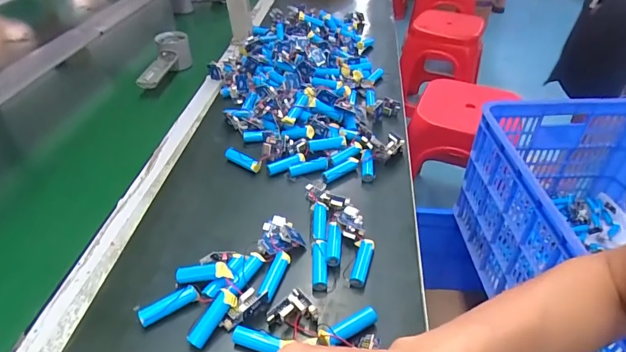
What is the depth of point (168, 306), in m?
0.350
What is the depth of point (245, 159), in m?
0.513
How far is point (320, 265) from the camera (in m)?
0.383
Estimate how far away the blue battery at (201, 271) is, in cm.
37.3
